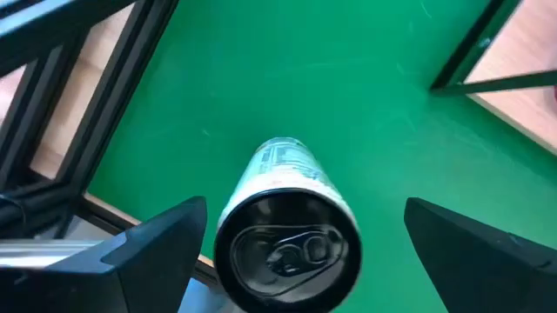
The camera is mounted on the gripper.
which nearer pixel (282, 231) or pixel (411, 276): pixel (282, 231)
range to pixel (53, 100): 24.7 cm
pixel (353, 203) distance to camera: 26.1 cm
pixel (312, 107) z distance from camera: 24.6 cm
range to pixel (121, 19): 23.4 cm
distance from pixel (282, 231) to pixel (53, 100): 26.1 cm
